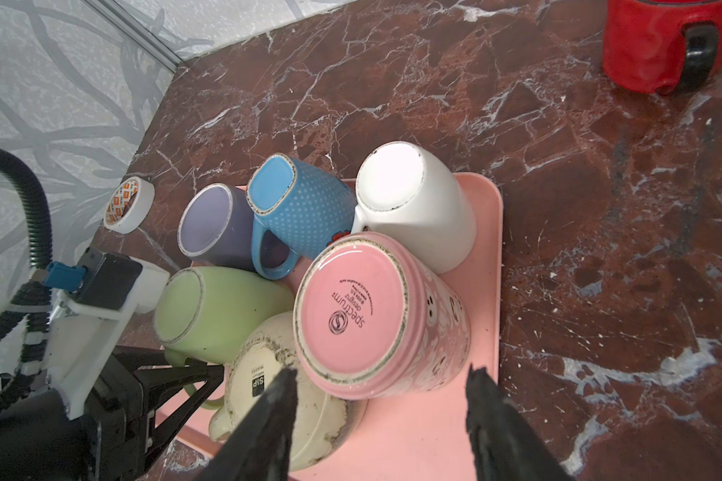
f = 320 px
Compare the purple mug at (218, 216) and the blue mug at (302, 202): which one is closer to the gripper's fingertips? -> blue mug
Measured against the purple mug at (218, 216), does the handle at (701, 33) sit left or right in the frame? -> right
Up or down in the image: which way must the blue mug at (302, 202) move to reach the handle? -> up
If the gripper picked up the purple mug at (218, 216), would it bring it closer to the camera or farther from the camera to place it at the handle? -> closer
